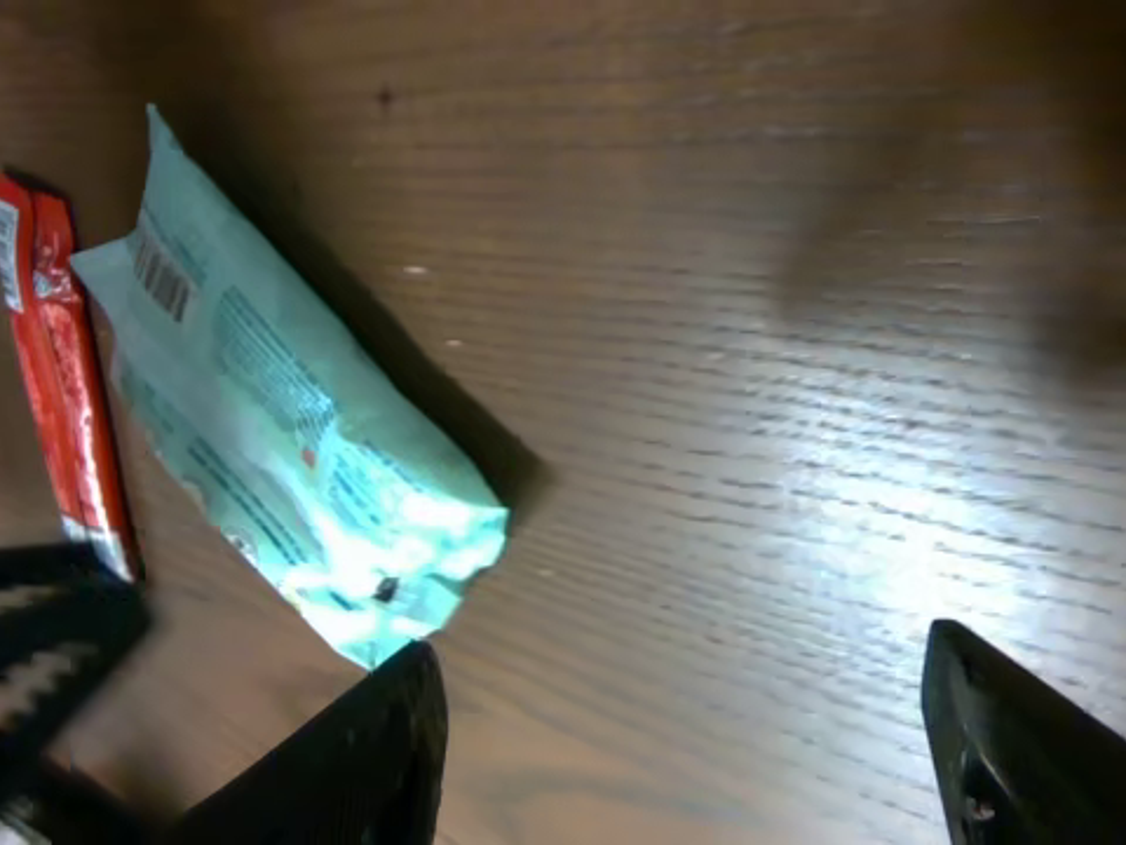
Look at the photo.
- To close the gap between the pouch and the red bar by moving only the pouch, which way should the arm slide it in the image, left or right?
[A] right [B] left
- B
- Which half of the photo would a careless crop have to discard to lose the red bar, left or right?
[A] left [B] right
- A
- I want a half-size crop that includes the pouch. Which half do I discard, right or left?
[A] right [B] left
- A
